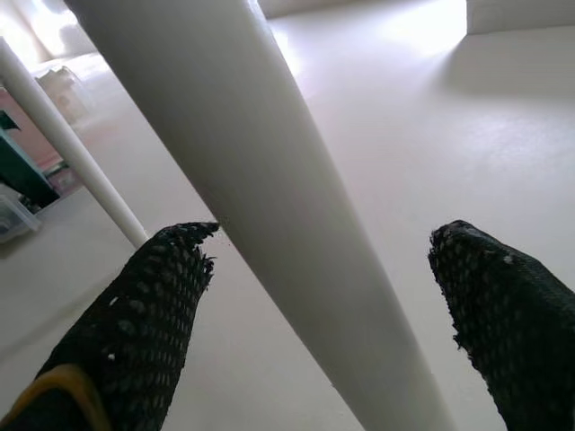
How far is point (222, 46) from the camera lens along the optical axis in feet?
0.203

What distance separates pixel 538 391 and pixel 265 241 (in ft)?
0.184

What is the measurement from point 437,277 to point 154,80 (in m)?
0.079

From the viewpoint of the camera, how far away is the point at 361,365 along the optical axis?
0.094 m

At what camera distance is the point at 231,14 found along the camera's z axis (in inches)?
2.40

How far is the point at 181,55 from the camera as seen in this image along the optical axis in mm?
62

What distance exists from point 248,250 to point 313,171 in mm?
24

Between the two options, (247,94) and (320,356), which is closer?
(247,94)

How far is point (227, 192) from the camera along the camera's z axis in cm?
7.5

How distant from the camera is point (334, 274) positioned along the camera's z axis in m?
0.082

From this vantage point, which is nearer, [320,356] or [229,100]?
[229,100]

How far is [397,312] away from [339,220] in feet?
0.114

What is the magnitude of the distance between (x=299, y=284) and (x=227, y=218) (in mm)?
22

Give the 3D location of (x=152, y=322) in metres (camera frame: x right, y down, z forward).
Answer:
(-0.024, 0.020, 0.066)

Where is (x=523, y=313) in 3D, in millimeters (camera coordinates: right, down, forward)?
(43, 19, 65)

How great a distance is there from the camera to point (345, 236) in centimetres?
8.1

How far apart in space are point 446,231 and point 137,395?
0.249 feet

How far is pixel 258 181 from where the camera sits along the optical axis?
0.071 m

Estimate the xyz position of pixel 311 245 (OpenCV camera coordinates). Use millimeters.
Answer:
(5, 7, 78)

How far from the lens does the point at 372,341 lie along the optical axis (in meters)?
0.092
